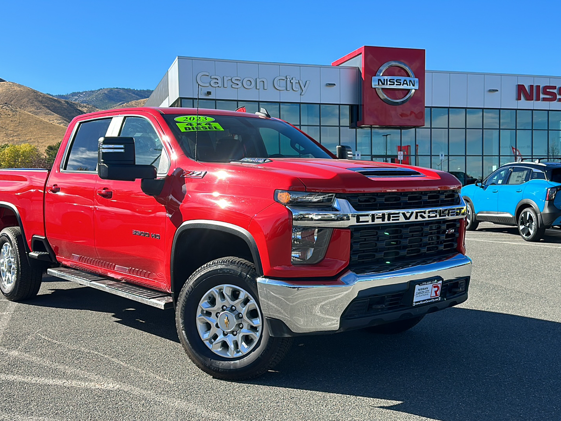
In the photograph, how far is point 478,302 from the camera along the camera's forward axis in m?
6.56

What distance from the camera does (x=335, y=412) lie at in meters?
3.66

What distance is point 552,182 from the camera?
38.7 feet

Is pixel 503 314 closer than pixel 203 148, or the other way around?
pixel 203 148

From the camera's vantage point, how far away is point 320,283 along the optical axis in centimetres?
379

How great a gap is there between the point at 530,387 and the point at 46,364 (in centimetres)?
353

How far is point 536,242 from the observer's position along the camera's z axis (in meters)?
12.2

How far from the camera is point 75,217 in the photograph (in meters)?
5.67

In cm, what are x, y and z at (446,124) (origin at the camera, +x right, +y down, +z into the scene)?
(1105, -575, 3964)

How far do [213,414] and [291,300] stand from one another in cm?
83

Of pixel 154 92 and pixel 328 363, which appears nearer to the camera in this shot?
pixel 328 363

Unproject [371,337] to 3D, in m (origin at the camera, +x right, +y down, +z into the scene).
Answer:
(0.82, 1.13, 5.37)

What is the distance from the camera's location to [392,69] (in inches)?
1437

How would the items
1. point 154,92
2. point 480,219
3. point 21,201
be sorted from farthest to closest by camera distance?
1. point 154,92
2. point 480,219
3. point 21,201

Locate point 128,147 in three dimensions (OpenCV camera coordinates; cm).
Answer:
(-113, -47, 454)

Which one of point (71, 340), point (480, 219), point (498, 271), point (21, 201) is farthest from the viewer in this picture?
point (480, 219)

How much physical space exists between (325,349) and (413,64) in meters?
34.4

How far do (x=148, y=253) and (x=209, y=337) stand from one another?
3.06ft

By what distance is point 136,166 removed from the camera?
4573 millimetres

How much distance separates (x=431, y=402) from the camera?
3.75 meters

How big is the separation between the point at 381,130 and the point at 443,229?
35.1 m

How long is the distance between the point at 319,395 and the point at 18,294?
168 inches

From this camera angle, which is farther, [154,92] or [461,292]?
[154,92]
